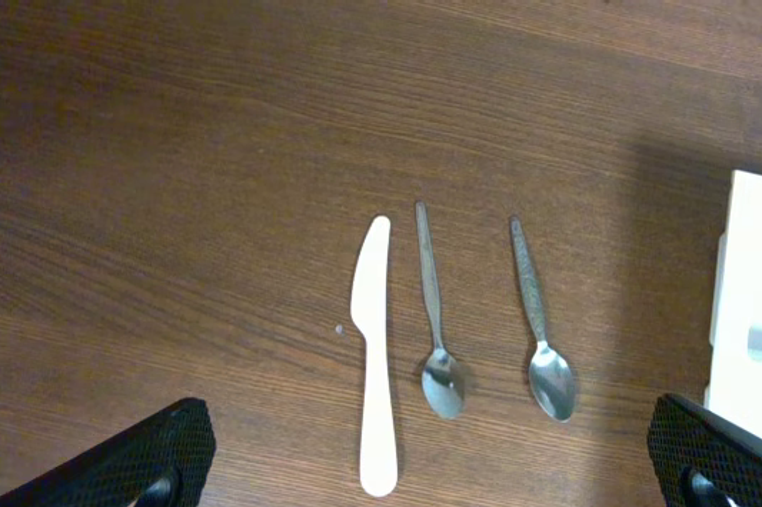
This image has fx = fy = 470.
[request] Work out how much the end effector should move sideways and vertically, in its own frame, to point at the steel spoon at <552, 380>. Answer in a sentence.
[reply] You'd move 0.076m to the right and 0.129m down.
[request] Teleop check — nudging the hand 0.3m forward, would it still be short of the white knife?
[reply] No
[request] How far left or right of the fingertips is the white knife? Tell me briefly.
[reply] Estimate: 0.043m to the left.
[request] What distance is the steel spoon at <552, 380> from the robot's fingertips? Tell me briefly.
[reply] 0.221m, roughly.
